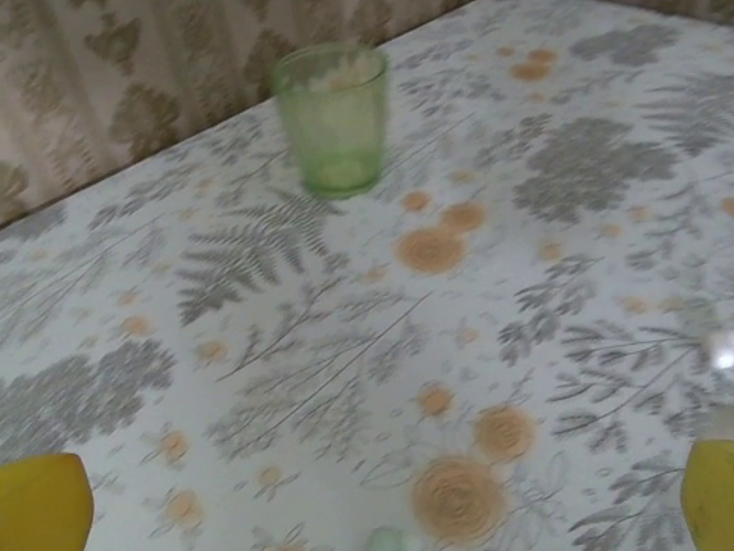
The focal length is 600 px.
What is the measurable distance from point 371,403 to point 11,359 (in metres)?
0.222

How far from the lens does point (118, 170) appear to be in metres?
0.525

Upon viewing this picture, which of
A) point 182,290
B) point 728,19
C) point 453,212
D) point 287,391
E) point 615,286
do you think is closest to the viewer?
point 287,391

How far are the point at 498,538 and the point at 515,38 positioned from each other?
544 millimetres

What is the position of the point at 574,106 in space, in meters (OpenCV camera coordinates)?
(0.185, -0.151, 0.522)

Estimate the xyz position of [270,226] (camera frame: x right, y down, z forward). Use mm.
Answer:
(-70, -35, 432)

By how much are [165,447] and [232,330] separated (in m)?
0.081

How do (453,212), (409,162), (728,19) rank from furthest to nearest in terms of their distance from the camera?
(728,19) → (409,162) → (453,212)

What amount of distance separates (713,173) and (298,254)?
0.311 m

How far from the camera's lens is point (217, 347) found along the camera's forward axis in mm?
352

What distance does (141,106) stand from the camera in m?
0.514

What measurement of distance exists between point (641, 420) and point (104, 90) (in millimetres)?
461

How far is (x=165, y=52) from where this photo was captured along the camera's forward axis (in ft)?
1.665

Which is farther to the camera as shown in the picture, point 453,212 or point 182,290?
point 453,212

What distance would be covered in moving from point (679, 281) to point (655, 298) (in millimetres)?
23

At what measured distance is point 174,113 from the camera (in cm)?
54.0

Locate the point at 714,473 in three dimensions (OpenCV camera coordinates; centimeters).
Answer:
(4.8, 2.8, 8.2)

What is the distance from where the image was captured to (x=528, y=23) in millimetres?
671

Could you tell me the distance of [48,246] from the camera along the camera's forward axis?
438mm

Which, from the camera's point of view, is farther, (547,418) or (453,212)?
(453,212)

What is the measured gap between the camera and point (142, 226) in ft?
1.467

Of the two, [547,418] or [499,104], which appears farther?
[499,104]

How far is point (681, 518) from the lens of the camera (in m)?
0.256
